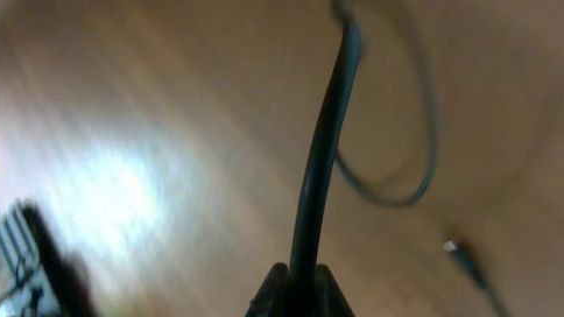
Query: Check the photo: how much farther is the surface at (145, 33) than the surface at (324, 238)?
A: 3.2 inches
B: 6.3 inches
Result: B
Query: Estimate the distance from the camera to the surface at (204, 53).
A: 20.0 inches
B: 54.4 inches
C: 33.0 inches
Result: A
Query: depth of the surface at (252, 275)
A: 16.6 inches
B: 32.6 inches
Result: A
Query: How far does the camera sit from the surface at (464, 167)?
A: 14.1 inches
B: 7.3 inches
C: 51.9 inches
D: 27.0 inches
Result: A
Query: Quick one: depth of the surface at (27, 92)?
A: 16.8 inches
B: 25.0 inches
Result: B
Query: is the camera less than 10 inches away from the surface at (118, 7)
A: No
B: Yes
Result: A
Query: How far from the surface at (27, 92) is the surface at (145, 33)?
A: 9.5 inches
B: 3.3 inches
C: 5.6 inches
Result: A
